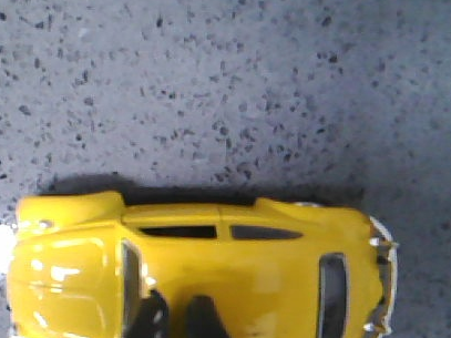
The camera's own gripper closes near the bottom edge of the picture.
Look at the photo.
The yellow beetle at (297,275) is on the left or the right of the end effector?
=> right
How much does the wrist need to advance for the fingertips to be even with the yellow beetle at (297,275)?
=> 1.7 centimeters in the pointing direction.
